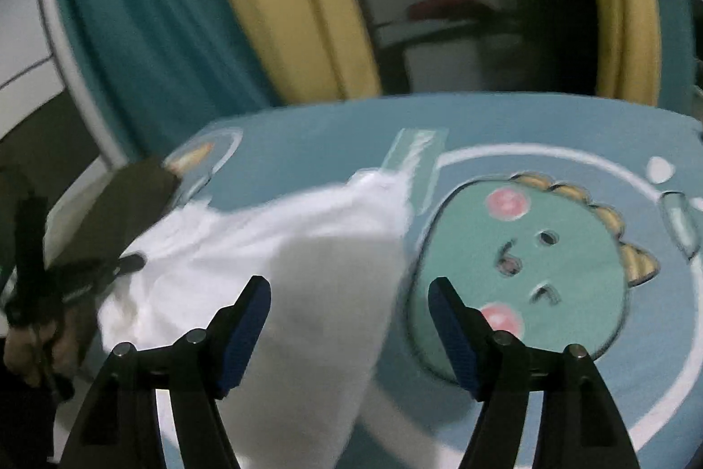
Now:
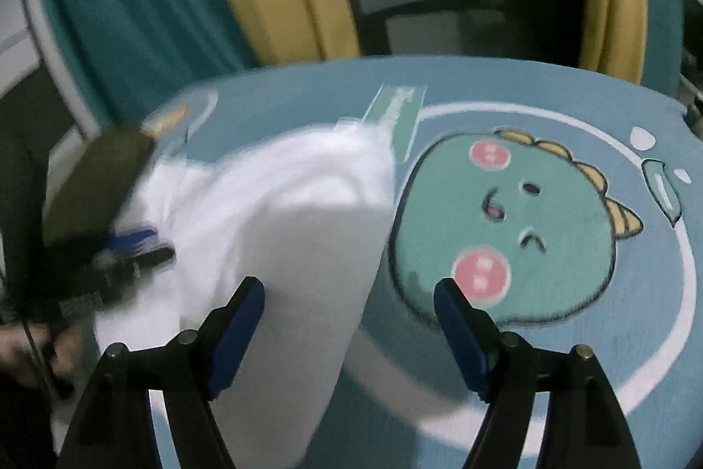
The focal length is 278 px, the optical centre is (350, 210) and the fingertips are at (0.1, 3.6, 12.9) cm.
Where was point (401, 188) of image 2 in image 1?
[419, 241]
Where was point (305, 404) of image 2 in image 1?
[319, 436]
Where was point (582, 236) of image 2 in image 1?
[595, 285]
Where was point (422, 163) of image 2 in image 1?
[441, 215]
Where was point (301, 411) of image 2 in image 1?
[316, 442]
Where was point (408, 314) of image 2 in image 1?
[423, 372]
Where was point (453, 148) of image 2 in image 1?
[470, 197]
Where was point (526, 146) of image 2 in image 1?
[543, 192]
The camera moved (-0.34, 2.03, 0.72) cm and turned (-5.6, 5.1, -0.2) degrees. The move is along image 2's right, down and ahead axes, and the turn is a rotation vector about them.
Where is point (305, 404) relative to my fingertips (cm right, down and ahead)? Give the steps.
Match in image 1: (319, 436)
Lens distortion: too large to triangulate
Estimated depth ≈ 11.4 cm
Right of the camera ≈ -2.3 cm
Down from the camera ≈ 9.9 cm
Offset = (right, down, depth) - fingertips = (-2.3, 9.9, 11.4) - (0.1, 3.6, 12.9) = (-2.4, 6.3, -1.5) cm
Would closing now pinch that exact spot? no
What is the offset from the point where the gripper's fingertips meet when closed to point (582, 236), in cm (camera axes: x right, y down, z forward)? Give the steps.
Match in image 1: (595, 285)
Lens distortion: too large to triangulate
Estimated depth ≈ 13.6 cm
Right of the camera ≈ 15.5 cm
Down from the camera ≈ 1.8 cm
Offset = (right, down, depth) - fingertips = (15.5, 1.8, 13.6) - (0.1, 3.6, 12.9) = (15.4, -1.8, 0.7) cm
Would closing now pinch that exact spot? no
